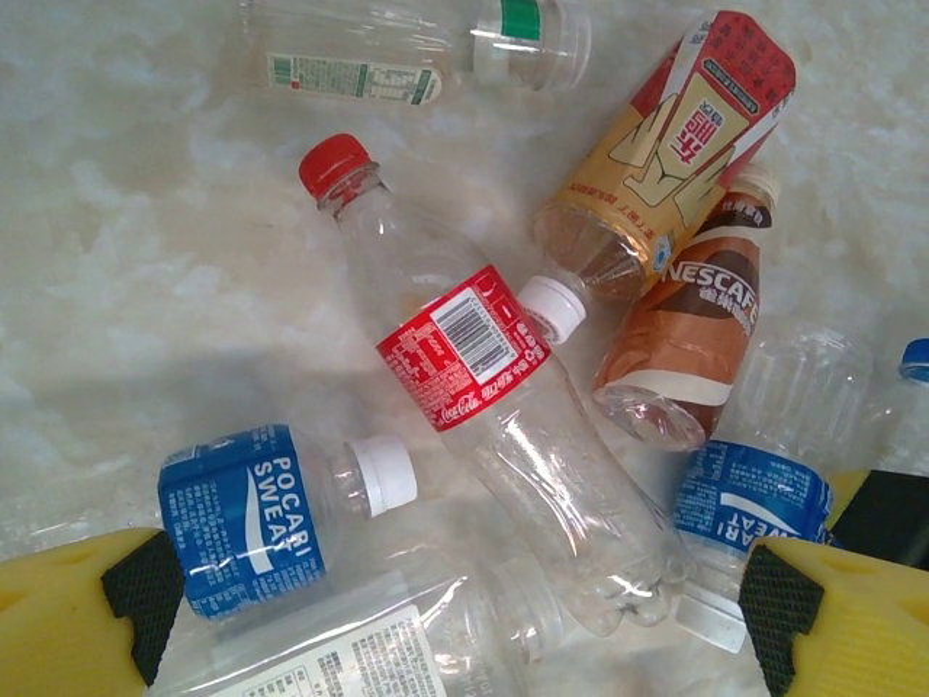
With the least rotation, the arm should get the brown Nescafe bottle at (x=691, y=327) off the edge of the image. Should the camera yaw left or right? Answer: left
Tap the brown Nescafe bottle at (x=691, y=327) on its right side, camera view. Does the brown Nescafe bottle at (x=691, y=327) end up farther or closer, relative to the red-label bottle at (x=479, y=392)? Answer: closer
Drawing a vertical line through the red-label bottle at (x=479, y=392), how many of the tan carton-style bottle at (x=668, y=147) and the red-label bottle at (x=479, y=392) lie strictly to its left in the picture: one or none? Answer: none
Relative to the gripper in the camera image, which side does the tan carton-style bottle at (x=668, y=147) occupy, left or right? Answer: right
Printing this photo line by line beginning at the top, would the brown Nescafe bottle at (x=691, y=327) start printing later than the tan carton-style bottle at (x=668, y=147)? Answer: yes
